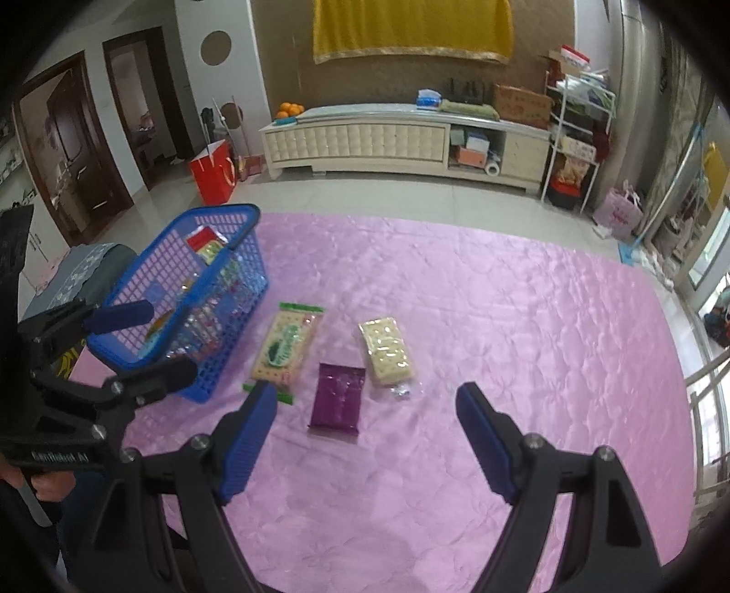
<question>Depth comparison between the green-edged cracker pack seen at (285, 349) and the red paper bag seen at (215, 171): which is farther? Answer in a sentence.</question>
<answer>The more distant is the red paper bag.</answer>
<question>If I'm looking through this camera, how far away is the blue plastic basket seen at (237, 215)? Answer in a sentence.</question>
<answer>The depth is 13.4 inches.</answer>
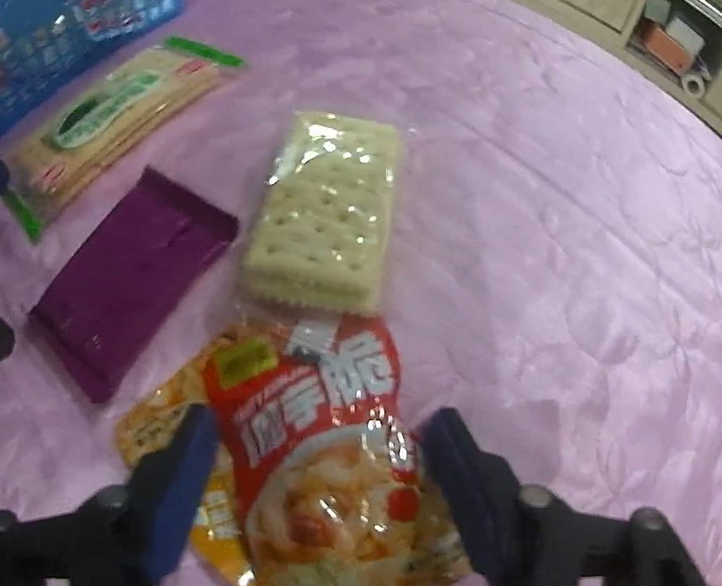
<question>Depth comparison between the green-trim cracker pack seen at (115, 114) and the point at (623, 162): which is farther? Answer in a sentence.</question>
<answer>The more distant is the point at (623, 162).</answer>
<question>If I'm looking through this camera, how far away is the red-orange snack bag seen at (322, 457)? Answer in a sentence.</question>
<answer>The depth is 3.6 inches.</answer>
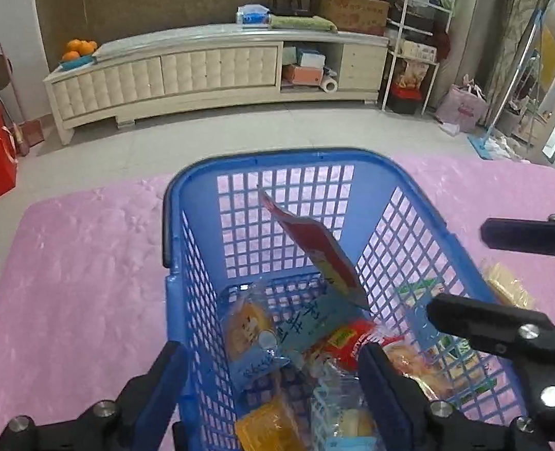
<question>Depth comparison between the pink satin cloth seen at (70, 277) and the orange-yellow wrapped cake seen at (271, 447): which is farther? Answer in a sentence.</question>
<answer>The more distant is the pink satin cloth.</answer>
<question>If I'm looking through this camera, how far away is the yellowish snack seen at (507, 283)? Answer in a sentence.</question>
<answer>The depth is 11.7 inches.</answer>
